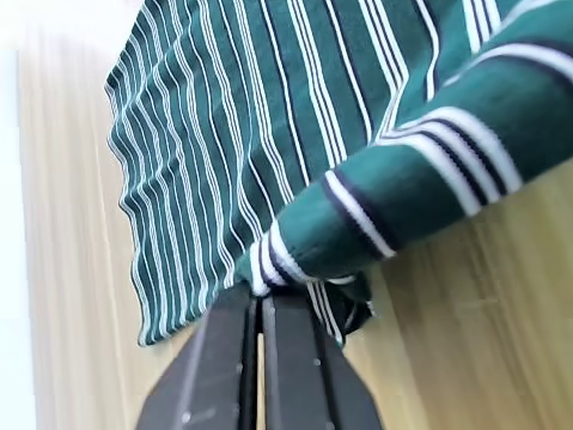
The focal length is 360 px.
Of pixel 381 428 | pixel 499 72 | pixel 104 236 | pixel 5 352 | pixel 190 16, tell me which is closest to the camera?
pixel 381 428

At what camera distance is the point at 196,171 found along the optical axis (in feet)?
0.783

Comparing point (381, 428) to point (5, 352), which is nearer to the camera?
point (381, 428)

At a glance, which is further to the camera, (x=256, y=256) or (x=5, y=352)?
(x=5, y=352)

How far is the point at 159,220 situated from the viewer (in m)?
0.277

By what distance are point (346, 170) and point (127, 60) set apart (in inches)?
12.83

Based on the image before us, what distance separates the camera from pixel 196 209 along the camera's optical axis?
0.237 meters

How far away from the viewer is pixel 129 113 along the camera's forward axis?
1.063 feet

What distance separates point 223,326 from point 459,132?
0.200ft

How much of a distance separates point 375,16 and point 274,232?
0.114m

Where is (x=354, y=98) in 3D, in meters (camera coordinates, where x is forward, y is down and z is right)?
(0.156, -0.047, 0.027)

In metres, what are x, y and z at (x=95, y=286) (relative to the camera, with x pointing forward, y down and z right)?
(0.392, 0.082, -0.219)

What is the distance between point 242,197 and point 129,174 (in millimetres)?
185

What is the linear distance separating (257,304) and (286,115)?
0.390 ft

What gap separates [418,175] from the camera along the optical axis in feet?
0.249

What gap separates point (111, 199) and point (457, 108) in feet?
1.186

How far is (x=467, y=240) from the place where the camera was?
0.430 ft

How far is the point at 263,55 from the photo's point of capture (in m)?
0.195

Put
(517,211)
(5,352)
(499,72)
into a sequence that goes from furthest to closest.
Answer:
(5,352), (517,211), (499,72)

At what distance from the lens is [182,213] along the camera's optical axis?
251mm

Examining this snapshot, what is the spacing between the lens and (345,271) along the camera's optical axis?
0.259 feet

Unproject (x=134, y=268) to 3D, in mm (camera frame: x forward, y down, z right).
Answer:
(312, 48, -136)
